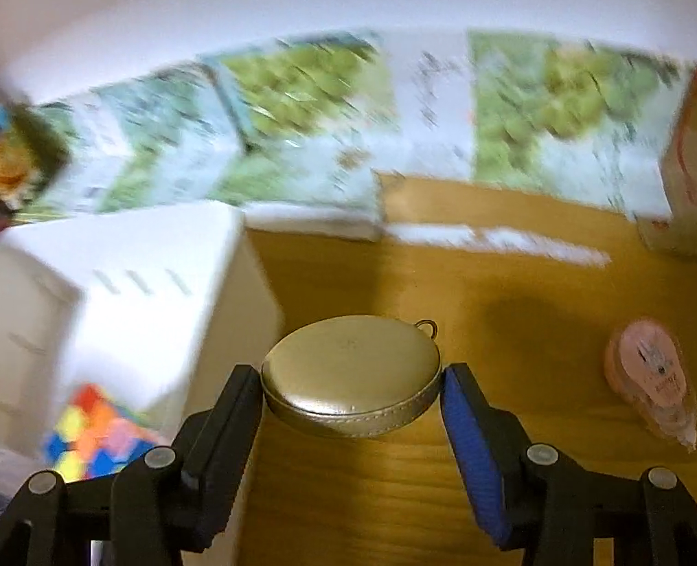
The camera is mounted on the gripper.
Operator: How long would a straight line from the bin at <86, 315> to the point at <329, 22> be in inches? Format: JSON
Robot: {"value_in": 12.0}
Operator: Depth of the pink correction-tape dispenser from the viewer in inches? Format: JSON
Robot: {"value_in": 7.2}
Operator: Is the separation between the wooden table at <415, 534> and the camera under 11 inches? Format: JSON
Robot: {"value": true}
